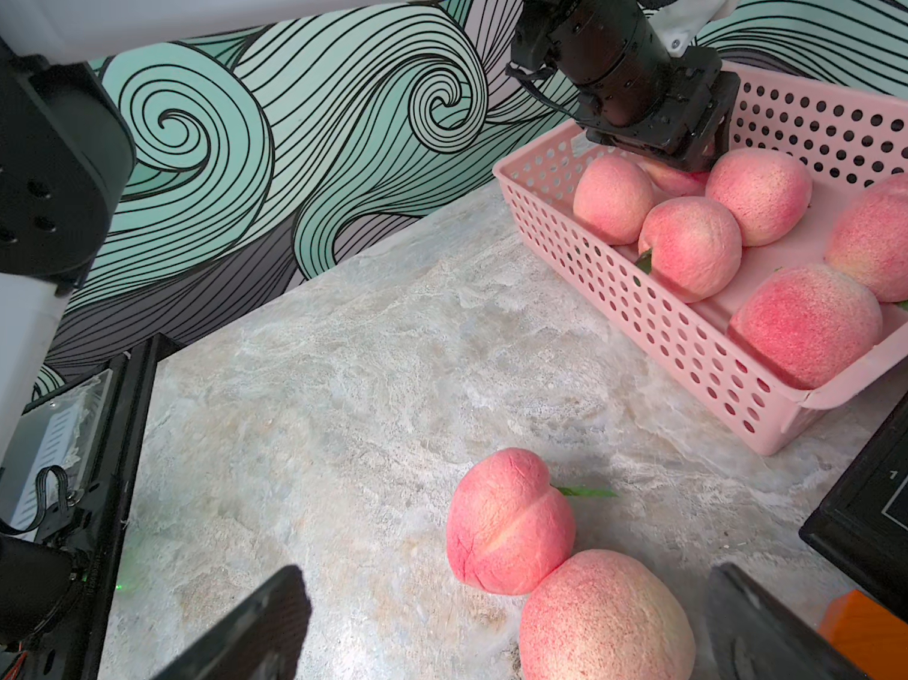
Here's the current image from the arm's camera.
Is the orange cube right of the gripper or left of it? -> Right.
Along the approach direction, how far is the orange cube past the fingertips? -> 4.8 cm.
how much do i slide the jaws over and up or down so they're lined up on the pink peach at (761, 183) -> Right 20.2 cm, then up 6.0 cm.
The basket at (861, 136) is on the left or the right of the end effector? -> Right.
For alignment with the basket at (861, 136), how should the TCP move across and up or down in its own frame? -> Right 29.7 cm, then up 9.1 cm.
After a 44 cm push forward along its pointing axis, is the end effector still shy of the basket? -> No.
